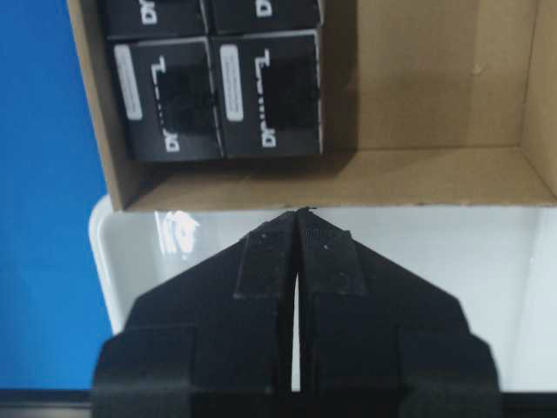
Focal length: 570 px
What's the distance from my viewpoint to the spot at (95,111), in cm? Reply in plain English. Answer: Along the camera's viewing axis, the spot at (95,111) is 26.2 cm out.
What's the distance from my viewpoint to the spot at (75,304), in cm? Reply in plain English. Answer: Along the camera's viewing axis, the spot at (75,304) is 41.0 cm out.
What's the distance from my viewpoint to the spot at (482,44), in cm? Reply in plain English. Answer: Along the camera's viewing axis, the spot at (482,44) is 29.8 cm out.
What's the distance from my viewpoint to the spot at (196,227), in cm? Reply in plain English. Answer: Along the camera's viewing axis, the spot at (196,227) is 36.8 cm out.
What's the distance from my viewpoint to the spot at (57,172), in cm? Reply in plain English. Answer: Along the camera's viewing axis, the spot at (57,172) is 36.0 cm out.
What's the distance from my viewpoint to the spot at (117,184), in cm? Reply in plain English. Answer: Along the camera's viewing axis, the spot at (117,184) is 28.1 cm out.
